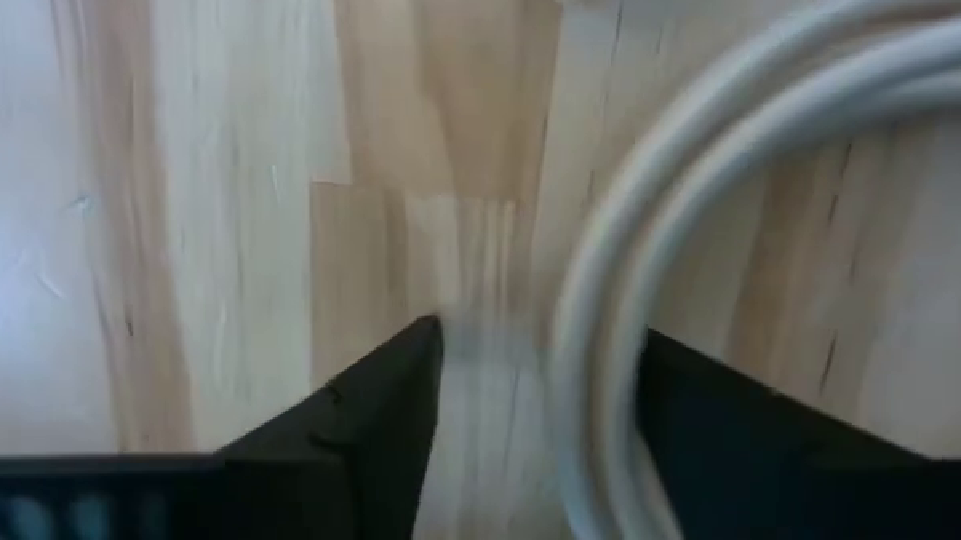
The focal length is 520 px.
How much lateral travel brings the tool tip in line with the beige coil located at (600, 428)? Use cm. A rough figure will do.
1 cm right.

